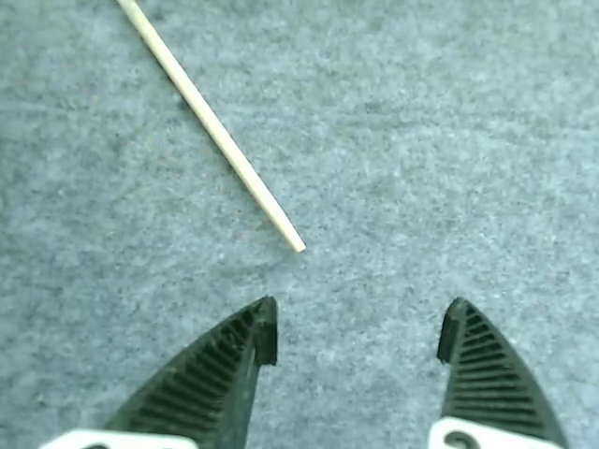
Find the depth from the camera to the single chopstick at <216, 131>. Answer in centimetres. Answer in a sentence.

It's roughly 15.7 cm from the lens.

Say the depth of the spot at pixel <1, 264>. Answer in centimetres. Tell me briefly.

13.9 cm, roughly.

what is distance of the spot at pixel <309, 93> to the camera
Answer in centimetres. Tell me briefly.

16.7 cm from the camera.

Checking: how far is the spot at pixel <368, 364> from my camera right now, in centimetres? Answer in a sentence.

It's 14.7 cm away.

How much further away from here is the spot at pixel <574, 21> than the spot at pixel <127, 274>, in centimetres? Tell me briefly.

Estimated 4.9 cm.

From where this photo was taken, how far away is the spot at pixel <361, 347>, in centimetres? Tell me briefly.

Close to 14.8 cm.

